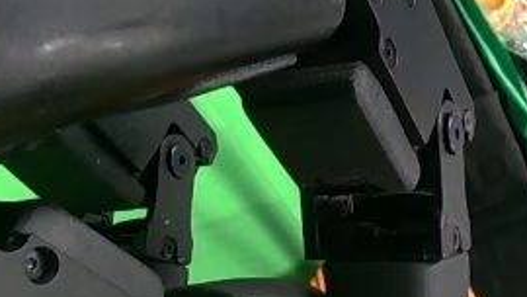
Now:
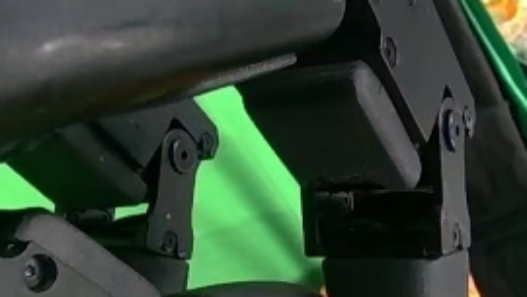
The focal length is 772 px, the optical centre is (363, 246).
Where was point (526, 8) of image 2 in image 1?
out of view
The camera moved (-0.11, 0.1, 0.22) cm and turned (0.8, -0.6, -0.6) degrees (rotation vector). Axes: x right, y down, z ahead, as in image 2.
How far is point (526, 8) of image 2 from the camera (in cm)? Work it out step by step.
Match in image 1: out of view, so can't triangulate
Depth by eye: about 91.7 cm
